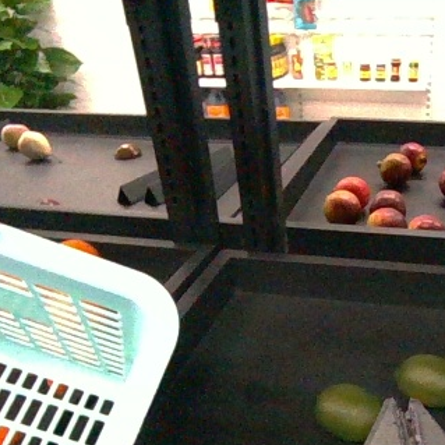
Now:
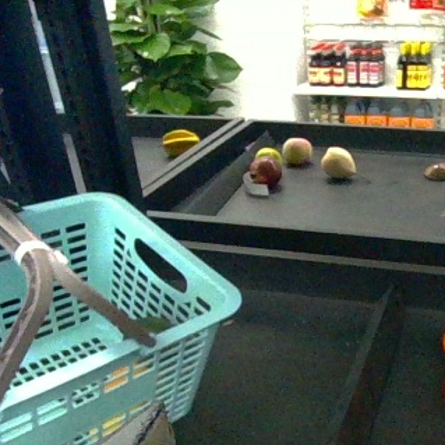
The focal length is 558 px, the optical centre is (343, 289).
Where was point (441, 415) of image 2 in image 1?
hidden
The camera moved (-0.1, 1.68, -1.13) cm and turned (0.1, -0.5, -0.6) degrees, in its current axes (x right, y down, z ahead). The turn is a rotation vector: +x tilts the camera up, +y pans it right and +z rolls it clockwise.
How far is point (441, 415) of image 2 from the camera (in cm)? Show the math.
In image 1: hidden, so can't triangulate
Depth by eye ≈ 70.1 cm
